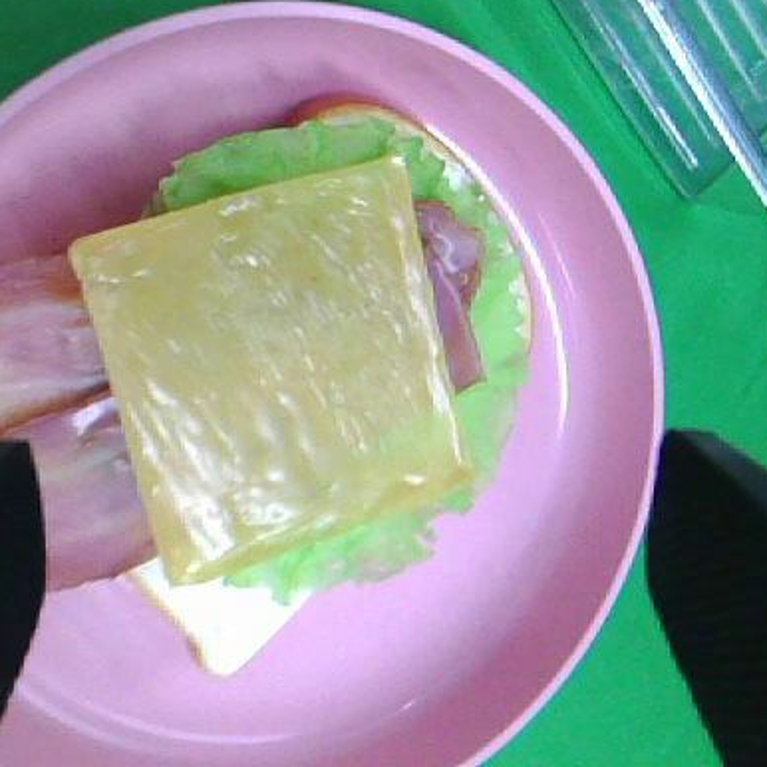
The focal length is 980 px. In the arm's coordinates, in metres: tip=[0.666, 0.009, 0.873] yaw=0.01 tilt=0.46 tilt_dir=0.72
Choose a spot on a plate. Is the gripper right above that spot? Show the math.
Plate: at (424, 666)
Going straight down, the gripper lands at: (167, 353)
Offset right in the image ≈ 0.079 m
Offset up in the image ≈ -0.097 m
Image right, in the arm's axes = (cos(yaw), sin(yaw)) = (cos(0.01), sin(0.01)) = (1.000, 0.010)
Image up, in the arm's axes = (-sin(yaw), cos(yaw)) = (-0.010, 1.000)
Move = offset right × image right + offset up × image up = 0.079 × (1.000, 0.010) + (-0.097) × (-0.010, 1.000) = (0.080, -0.096) m
Goal = tip + move = (0.666, 0.009) + (0.080, -0.096) = (0.746, -0.087) m
Distance to move = √(0.080² + (-0.096)²) = 0.125 m
Lined up (within 0.02 m)? 0.125 ≥ 0.02, so no
